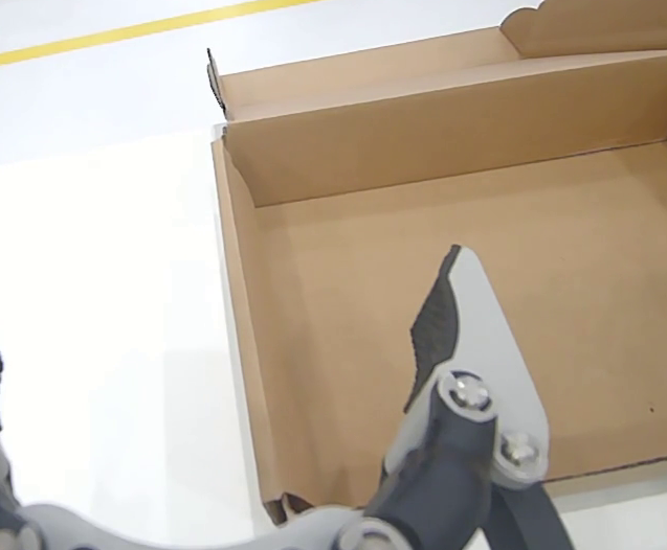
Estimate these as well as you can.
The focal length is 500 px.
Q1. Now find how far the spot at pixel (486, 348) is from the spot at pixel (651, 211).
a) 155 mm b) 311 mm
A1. b

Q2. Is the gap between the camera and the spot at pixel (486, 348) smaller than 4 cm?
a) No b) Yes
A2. a

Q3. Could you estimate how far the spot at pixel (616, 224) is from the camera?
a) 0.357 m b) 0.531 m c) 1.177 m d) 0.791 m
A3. a

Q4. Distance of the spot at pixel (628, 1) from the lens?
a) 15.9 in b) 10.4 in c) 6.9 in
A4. a

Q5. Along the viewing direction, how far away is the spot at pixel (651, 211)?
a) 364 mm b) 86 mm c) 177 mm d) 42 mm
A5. a

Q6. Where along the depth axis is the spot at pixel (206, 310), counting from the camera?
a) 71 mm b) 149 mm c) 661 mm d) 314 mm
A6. d

